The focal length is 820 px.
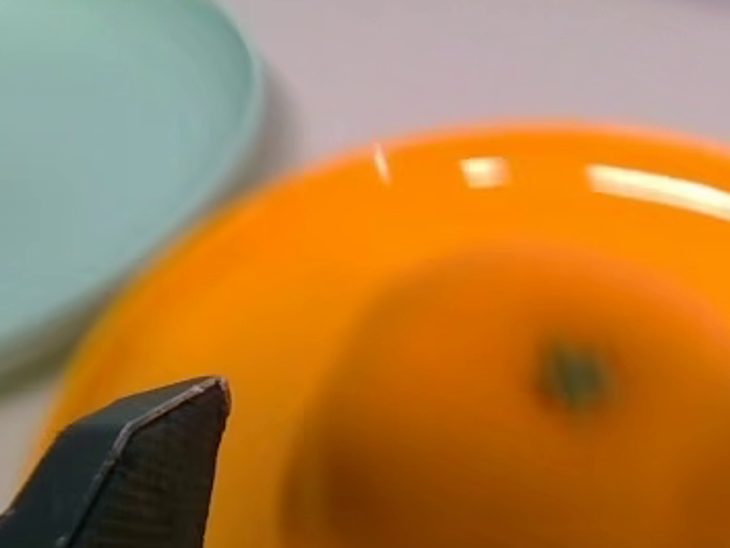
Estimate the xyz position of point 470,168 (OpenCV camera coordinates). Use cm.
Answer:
(2.7, -2.6, 21.0)

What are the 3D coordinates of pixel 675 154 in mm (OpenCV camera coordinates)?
(79, -31, 206)

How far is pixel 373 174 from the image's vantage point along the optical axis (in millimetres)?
206

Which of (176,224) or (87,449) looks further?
(176,224)

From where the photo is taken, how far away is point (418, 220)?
8.02 inches

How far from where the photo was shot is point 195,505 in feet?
0.30

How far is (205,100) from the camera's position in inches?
9.37

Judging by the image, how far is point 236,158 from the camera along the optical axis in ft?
0.71

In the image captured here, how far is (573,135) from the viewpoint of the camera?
20.9 centimetres

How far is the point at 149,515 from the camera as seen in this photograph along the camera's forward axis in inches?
3.05

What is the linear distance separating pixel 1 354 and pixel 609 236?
139 mm

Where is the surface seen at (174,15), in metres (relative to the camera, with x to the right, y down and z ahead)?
(-0.058, -0.079, 0.266)

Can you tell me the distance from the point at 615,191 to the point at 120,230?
0.405 feet

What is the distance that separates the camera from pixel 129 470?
0.243 ft

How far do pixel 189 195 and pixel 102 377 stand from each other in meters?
0.06

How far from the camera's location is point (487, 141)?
0.21m

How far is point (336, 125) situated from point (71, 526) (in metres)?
0.20

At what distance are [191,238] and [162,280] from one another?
0.01 m

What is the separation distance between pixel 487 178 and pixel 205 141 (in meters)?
0.07
